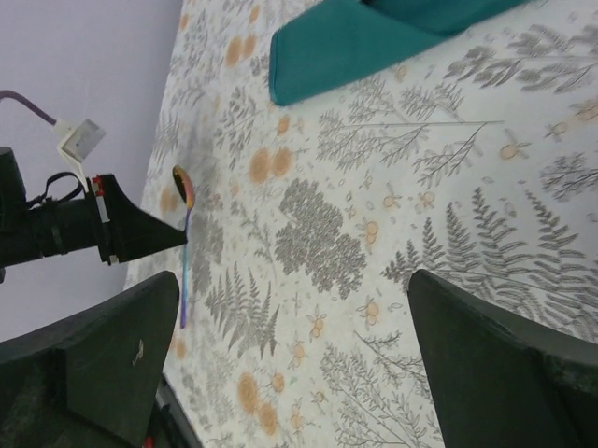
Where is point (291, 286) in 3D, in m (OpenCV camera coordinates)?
(-0.008, 0.058, 0.374)

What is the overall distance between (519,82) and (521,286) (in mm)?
115

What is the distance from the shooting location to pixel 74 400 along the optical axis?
0.259 feet

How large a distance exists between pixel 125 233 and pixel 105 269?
0.413 metres

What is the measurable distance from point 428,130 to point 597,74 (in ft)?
0.317

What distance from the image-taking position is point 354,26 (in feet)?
1.027

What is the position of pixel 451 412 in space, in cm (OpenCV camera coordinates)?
(4.1, 5.1, 10.8)

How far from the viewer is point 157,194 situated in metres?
0.689

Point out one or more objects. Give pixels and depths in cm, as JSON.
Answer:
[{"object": "narrow teal case", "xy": [344, 47], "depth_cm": 32.2}]

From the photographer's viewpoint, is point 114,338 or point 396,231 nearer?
point 114,338

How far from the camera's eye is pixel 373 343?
29.2 cm

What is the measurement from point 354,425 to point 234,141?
335mm

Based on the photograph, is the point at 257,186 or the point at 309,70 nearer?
the point at 309,70

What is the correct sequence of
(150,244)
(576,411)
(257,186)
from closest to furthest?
(576,411) → (257,186) → (150,244)

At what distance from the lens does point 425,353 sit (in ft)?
0.429

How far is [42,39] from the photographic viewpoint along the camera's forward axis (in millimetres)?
638

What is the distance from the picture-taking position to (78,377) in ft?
0.264

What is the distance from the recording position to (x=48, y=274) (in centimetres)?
75.1
